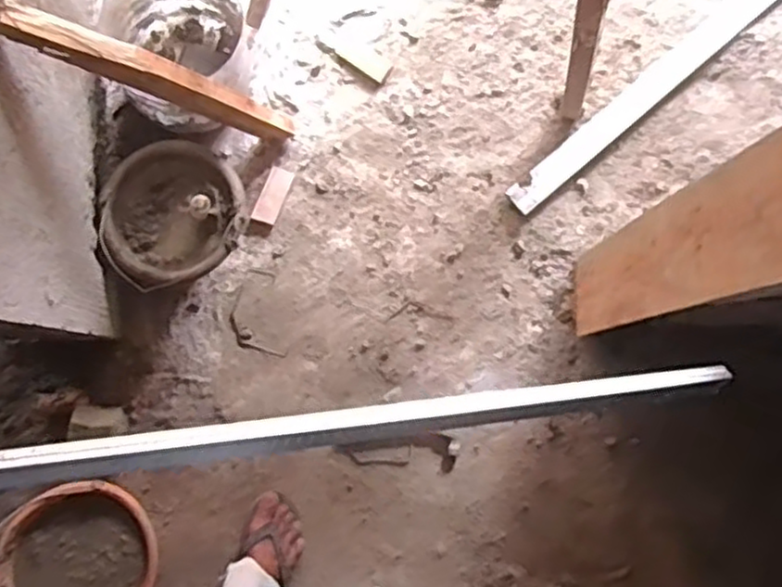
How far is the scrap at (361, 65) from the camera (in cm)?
149.9
